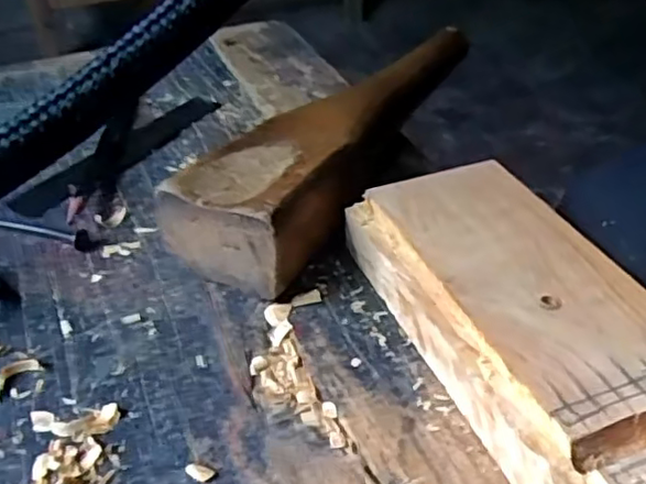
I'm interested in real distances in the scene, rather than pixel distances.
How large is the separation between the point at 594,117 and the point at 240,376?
1.341 m

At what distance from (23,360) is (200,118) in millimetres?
212

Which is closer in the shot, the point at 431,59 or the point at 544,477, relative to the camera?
the point at 544,477

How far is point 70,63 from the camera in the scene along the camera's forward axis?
518mm

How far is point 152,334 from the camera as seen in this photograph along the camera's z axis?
30.0 cm

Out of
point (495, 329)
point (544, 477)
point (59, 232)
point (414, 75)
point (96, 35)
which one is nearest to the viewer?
point (544, 477)

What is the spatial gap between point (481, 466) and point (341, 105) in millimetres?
211

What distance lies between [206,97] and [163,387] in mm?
252

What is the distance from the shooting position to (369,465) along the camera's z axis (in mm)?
245

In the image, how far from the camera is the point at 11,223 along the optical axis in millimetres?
367

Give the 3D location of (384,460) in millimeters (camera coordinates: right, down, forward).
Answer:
(22, 77, 246)

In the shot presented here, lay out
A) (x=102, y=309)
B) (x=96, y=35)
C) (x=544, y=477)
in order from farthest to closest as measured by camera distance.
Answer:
(x=96, y=35) > (x=102, y=309) > (x=544, y=477)

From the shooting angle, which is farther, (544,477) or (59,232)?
(59,232)

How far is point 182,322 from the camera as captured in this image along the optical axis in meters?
0.305

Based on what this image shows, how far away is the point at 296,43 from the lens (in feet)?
1.789

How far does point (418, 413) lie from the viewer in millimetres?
260

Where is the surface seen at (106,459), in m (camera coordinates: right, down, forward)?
(-0.077, 0.078, 0.251)

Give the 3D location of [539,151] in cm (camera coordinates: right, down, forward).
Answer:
(41.0, -17.2, 131.1)

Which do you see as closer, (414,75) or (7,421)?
(7,421)

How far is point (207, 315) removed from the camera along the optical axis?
1.014 ft

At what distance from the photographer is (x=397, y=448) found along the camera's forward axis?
0.817ft

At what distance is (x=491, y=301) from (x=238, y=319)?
11.0 centimetres

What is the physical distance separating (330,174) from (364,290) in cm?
5.6
